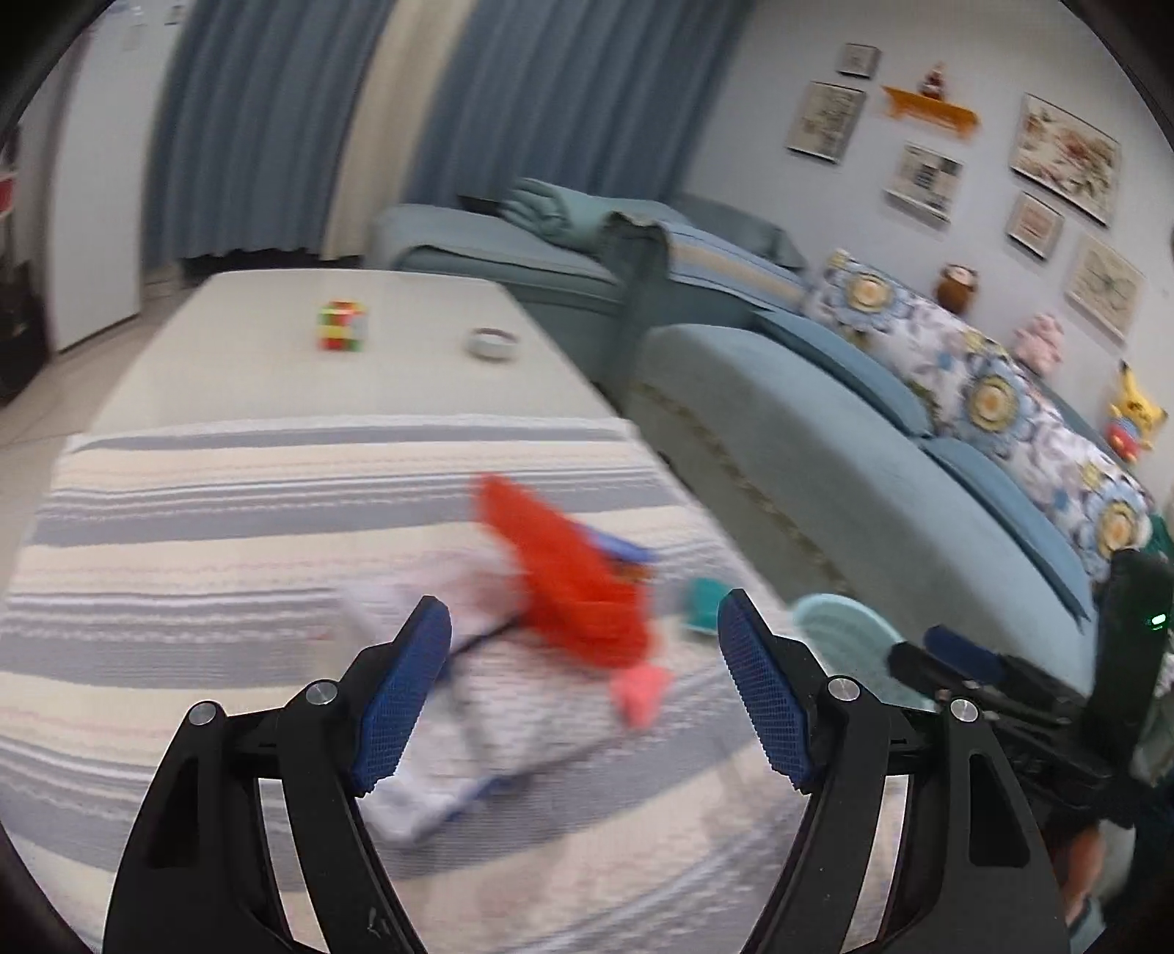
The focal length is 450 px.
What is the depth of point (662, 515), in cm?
45.5
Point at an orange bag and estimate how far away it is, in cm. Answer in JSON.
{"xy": [565, 579], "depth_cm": 20.7}
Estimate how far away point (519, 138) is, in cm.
166.8
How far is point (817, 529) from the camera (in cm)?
85.2
